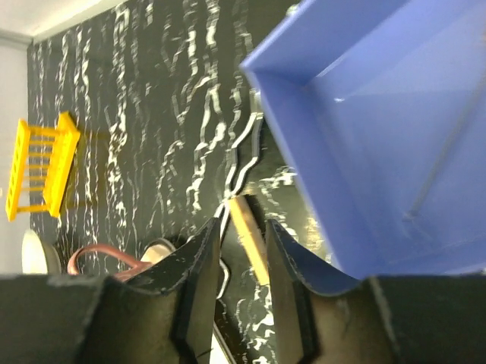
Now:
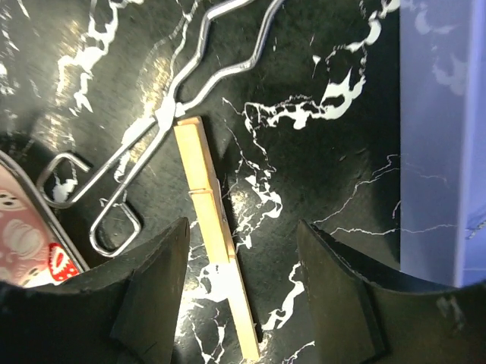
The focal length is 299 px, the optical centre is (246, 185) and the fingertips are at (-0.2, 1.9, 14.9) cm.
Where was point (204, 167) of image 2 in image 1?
[244, 219]
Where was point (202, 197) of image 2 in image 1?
[246, 238]
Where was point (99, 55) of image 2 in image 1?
[200, 181]
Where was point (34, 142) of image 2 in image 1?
[181, 234]
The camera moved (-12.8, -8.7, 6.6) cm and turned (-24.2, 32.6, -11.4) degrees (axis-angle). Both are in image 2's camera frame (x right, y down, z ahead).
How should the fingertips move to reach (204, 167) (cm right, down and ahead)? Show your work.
Same point in image 1: (244, 219)
Lens distortion: small
Corrected for the turn = (244, 219) rotated by (24.2, -32.6, 11.4) degrees = (51, 58)
Parallax in x = 51 - 204 = -153 px
Pixels from centre = 51 - 246 = -195 px
Depth = (focal length × move right - pixels from centre × move ahead) / parallax = (299 × (-12.8) - (-195) × 6.6) / (-153) = (-3827.2 - (-1287)) / (-153) = -2540.2 / (-153) = 16.6 cm
Right of the camera = (x - centre x) × depth / focal length = (204 - 246) × 16.6 / 299 = -2.3 cm
Down from the camera = (y - centre y) × depth / focal length = (167 - 185) × 16.6 / 299 = -1.0 cm
Offset = (right, down, depth) - fingertips = (-2.3, -1.0, 16.6) - (-0.2, 1.9, 14.9) = (-2.1, -2.9, 1.7) cm
Would closing now pinch that exact spot? no
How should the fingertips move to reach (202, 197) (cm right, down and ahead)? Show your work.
Same point in image 1: (246, 238)
Lens distortion: small
Corrected for the turn = (246, 238) rotated by (24.2, -32.6, 11.4) degrees = (52, 83)
Parallax in x = 52 - 202 = -150 px
Pixels from centre = 52 - 246 = -194 px
Depth = (focal length × move right - pixels from centre × move ahead) / parallax = (299 × (-12.8) - (-194) × 6.6) / (-150) = (-3827.2 - (-1280.4)) / (-150) = -2546.8 / (-150) = 17.0 cm
Right of the camera = (x - centre x) × depth / focal length = (202 - 246) × 17.0 / 299 = -2.5 cm
Down from the camera = (y - centre y) × depth / focal length = (197 - 185) × 17.0 / 299 = 0.7 cm
Offset = (right, down, depth) - fingertips = (-2.5, 0.7, 17.0) - (-0.2, 1.9, 14.9) = (-2.3, -1.2, 2.1) cm
Would closing now pinch that exact spot? no
